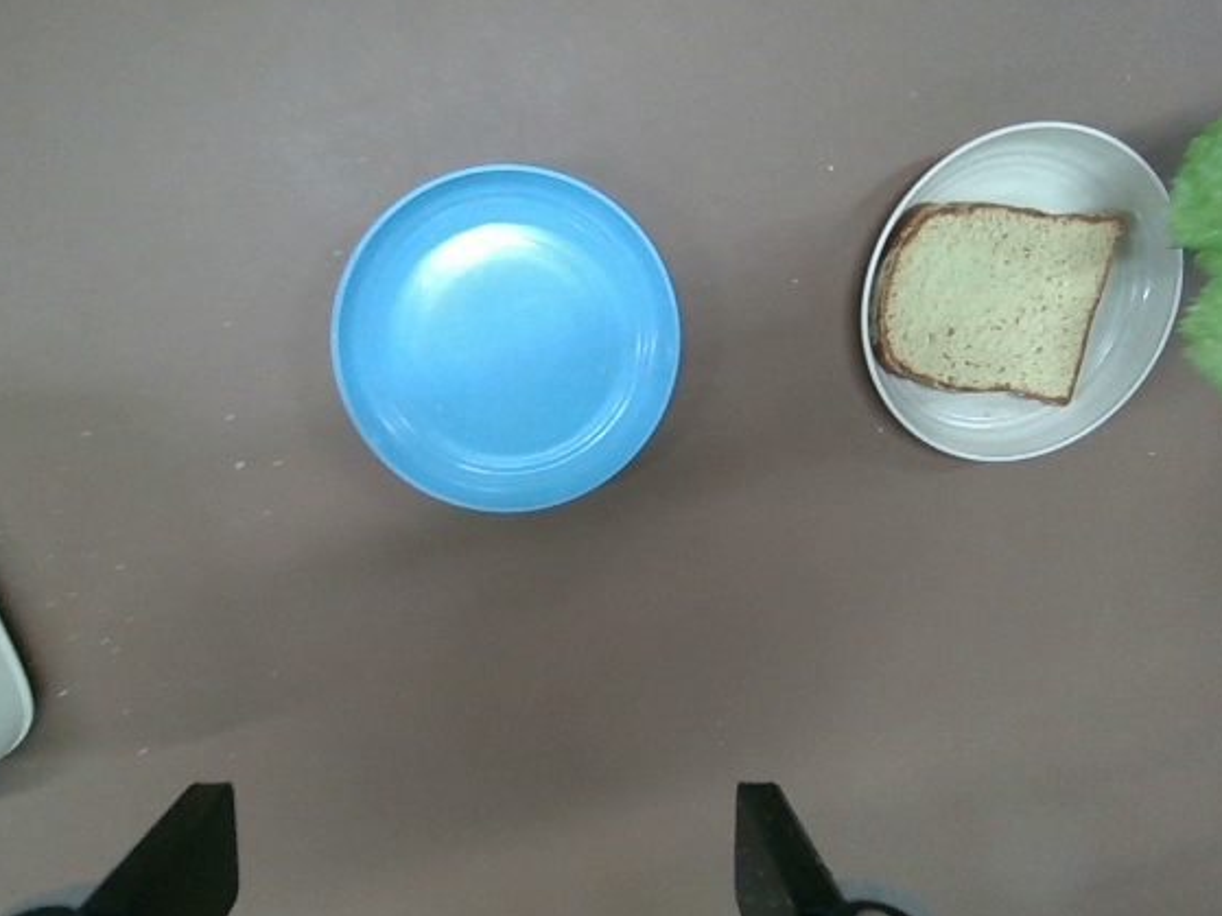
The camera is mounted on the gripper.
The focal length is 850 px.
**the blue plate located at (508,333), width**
19.9 cm.

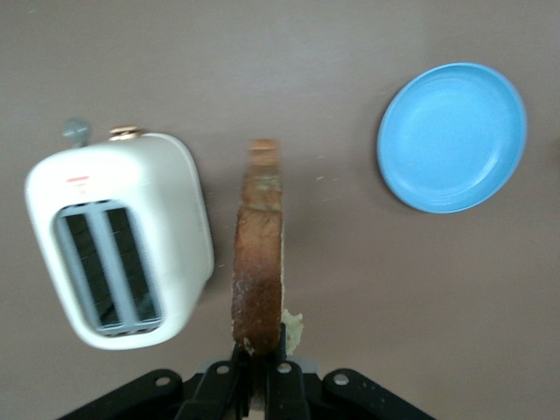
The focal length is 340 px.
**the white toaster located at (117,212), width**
19.6 cm.

